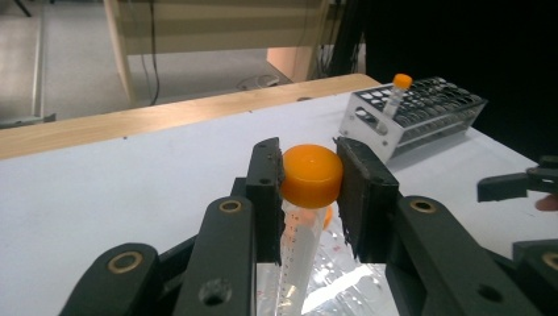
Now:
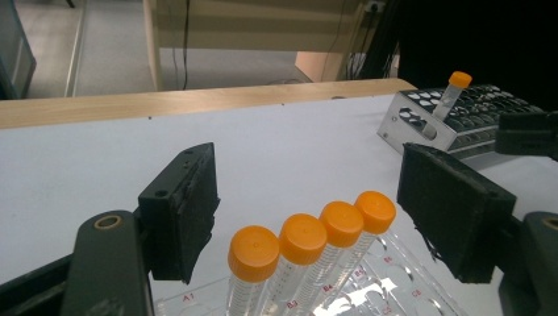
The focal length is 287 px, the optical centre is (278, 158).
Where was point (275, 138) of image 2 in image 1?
[245, 146]
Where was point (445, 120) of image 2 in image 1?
[394, 117]
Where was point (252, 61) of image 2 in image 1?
[223, 59]
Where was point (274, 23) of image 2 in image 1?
[241, 21]
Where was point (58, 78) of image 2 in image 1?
[23, 93]
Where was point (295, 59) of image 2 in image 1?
[266, 55]
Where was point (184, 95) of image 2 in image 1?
[156, 110]
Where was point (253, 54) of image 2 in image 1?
[224, 53]
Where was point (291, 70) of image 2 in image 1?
[263, 66]
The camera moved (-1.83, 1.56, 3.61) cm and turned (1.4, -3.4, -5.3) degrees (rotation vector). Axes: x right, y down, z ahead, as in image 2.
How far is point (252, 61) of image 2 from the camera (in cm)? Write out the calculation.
Match in image 1: (223, 59)
Lens distortion: small
With the camera's turn undone = (223, 59) rotated by (-1.4, 3.4, 5.3) degrees = (250, 64)
Parallax in y = 64 - 61 = 3 px, too small to triangulate
Depth ≈ 232.1 cm
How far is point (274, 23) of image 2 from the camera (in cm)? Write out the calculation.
Match in image 1: (241, 21)
Lens distortion: small
With the camera's turn undone = (241, 21) rotated by (-1.4, 3.4, 5.3) degrees = (271, 28)
Parallax in y = 28 - 23 = 5 px, too small to triangulate
Depth ≈ 153.9 cm
